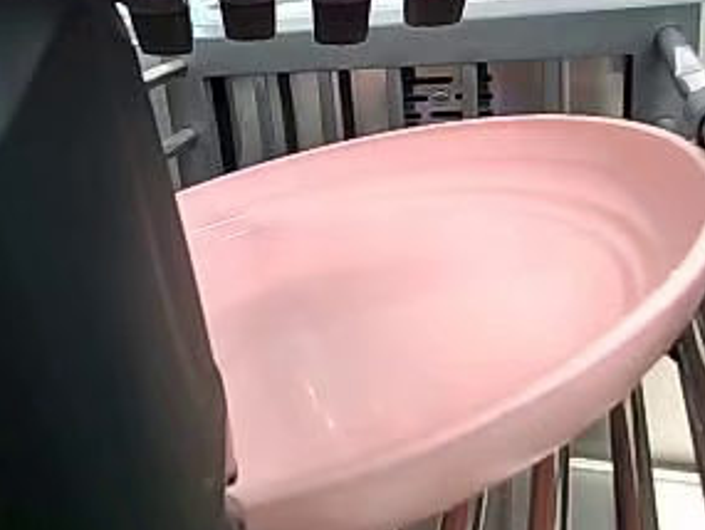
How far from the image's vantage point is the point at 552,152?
0.232 m

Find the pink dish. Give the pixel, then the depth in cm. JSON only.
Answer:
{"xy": [468, 286], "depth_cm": 22.2}

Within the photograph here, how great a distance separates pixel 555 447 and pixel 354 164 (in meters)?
0.168

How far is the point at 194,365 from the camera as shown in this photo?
0.243ft

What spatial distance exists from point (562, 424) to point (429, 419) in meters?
0.061

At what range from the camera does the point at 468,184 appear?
24.8 centimetres

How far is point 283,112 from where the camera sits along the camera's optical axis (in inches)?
12.95

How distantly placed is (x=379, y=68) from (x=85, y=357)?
27.0 cm

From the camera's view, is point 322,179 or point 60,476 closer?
point 60,476

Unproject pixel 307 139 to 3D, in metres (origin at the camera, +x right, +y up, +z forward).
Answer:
(-0.021, 0.056, 0.332)

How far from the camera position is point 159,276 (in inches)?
2.66

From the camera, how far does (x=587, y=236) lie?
205 millimetres

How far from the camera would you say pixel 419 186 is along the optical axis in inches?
10.12

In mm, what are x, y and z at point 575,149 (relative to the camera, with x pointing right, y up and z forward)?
(65, 34, 225)

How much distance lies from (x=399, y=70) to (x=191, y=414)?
0.257 metres

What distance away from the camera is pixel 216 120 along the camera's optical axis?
338mm
